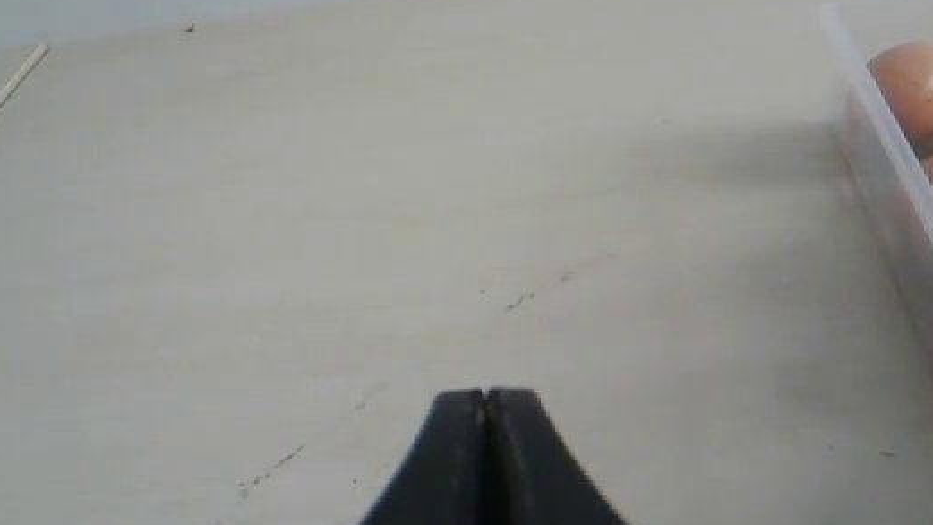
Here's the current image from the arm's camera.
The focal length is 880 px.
(1) Sideways adjustment for the brown egg located at (917, 72)? Use a full sentence.
Solution: Laterally, the brown egg located at (917, 72) lies away from the gripper tips by 18.3 centimeters to the right.
(2) Report the depth value at the brown egg located at (917, 72). Use a full sentence.
Solution: The distance between the lens and the brown egg located at (917, 72) is 37.1 centimeters.
